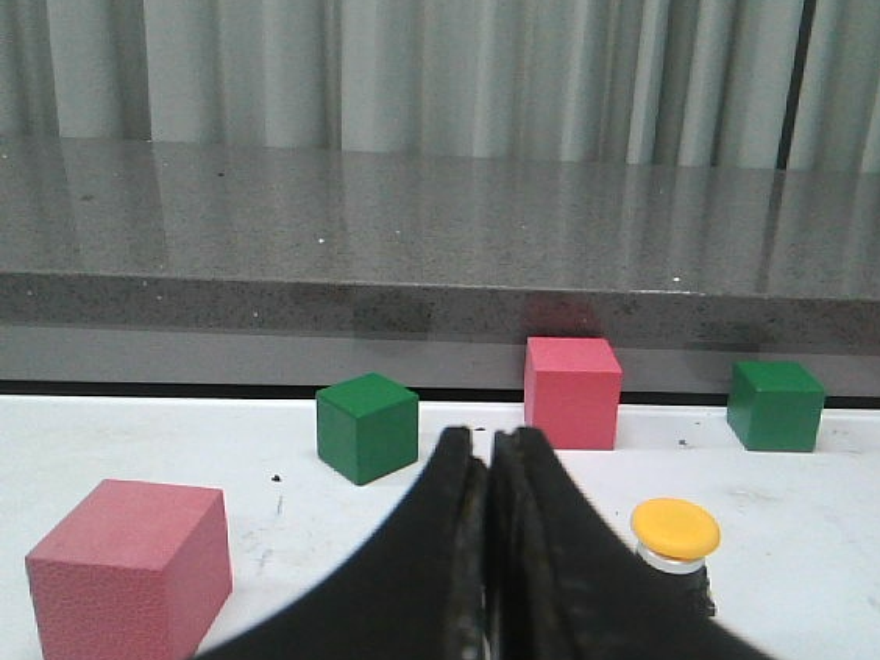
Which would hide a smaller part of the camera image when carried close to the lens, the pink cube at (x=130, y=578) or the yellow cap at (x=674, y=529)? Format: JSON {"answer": "the yellow cap"}
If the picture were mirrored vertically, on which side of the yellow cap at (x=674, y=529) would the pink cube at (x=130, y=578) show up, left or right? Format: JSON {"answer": "left"}
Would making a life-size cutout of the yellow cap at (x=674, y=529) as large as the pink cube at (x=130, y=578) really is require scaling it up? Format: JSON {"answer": "yes"}
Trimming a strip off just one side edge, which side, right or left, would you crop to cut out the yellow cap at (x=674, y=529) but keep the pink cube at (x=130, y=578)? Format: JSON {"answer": "right"}
